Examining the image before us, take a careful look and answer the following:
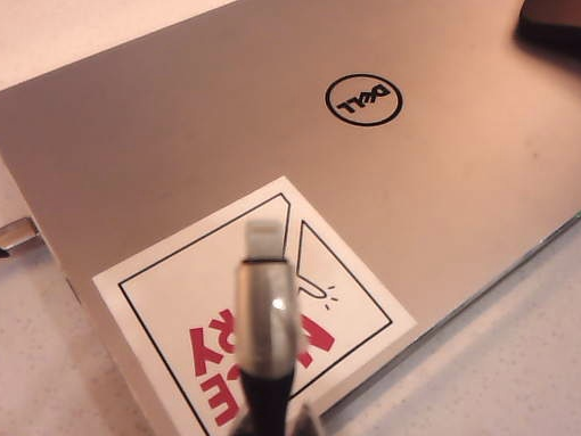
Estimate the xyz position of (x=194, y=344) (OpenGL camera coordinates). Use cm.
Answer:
(-3.5, -4.6, -19.1)

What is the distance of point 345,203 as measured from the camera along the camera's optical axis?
227 millimetres

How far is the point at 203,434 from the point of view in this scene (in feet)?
0.567

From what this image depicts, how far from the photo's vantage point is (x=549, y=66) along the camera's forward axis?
0.920 ft

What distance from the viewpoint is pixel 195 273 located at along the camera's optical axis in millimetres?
208

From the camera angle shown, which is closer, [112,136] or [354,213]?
[354,213]

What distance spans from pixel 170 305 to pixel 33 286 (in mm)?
71

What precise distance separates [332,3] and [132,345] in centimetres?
23.3

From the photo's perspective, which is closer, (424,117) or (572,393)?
(572,393)

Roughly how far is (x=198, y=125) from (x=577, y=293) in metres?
0.190

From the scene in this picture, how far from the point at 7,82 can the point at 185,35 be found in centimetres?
10.6

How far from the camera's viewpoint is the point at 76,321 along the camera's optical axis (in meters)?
0.221

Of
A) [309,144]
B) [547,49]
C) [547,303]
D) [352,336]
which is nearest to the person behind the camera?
[352,336]

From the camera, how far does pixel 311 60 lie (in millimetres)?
285

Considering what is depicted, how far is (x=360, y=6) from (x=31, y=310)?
0.800 feet

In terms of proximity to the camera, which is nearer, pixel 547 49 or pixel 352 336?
pixel 352 336

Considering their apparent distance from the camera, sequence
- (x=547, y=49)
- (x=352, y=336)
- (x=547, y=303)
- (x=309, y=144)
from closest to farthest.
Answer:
(x=352, y=336), (x=547, y=303), (x=309, y=144), (x=547, y=49)

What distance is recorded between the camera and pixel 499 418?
18.8 cm

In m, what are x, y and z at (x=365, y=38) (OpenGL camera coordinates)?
(0.043, 0.104, -0.297)

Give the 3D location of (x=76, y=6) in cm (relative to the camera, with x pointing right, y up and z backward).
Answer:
(-14.0, 14.0, -35.4)

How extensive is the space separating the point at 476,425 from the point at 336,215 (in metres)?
0.098

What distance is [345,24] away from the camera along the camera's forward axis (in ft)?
1.000

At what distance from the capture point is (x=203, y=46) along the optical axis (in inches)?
11.56
